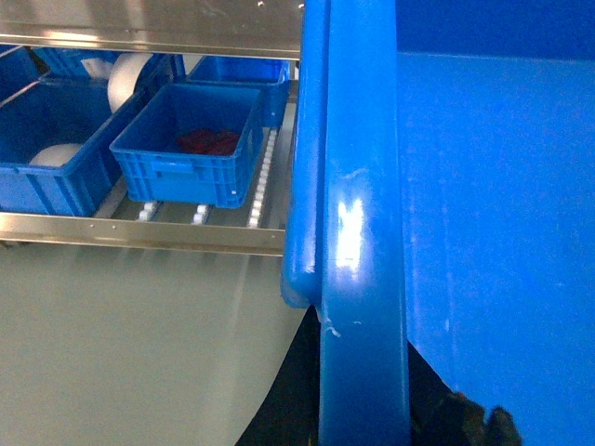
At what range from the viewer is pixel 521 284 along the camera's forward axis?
230mm

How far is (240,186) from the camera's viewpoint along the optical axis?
3.200 feet

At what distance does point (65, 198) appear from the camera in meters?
0.890

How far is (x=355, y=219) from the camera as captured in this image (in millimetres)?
72

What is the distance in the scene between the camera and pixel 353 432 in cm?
6.5

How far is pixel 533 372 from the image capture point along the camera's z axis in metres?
0.212

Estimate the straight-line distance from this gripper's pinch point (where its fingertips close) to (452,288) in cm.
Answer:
14.8

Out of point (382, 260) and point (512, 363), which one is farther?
point (512, 363)

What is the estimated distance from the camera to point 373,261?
0.070m

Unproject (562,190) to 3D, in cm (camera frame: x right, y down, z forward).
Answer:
(16.7, -2.7, 24.5)

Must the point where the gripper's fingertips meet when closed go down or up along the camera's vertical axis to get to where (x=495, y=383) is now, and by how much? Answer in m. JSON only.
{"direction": "down", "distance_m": 0.062}

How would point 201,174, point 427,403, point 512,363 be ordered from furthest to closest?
point 201,174, point 512,363, point 427,403

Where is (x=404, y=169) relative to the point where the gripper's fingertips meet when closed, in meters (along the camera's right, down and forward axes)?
(0.052, -0.061, 0.133)

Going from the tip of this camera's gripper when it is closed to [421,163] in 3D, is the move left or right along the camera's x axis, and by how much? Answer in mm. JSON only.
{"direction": "right", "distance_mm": 65}

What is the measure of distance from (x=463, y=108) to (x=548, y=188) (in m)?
0.077

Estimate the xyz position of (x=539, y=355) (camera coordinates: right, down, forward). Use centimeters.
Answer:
(13.3, 7.2, 21.5)

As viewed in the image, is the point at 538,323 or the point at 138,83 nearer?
the point at 538,323

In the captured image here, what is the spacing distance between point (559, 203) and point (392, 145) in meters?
0.223

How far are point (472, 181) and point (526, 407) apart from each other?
0.450 feet

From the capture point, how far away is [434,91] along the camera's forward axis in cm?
25.5

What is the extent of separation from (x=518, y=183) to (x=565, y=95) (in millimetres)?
78

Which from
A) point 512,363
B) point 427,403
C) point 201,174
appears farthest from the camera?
point 201,174

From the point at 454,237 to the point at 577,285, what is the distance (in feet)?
0.253

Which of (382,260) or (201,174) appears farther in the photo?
(201,174)

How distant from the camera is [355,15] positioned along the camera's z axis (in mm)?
85

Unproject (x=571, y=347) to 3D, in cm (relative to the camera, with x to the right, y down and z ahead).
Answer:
(15.2, 6.8, 21.6)

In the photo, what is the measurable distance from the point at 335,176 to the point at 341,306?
2.5 centimetres
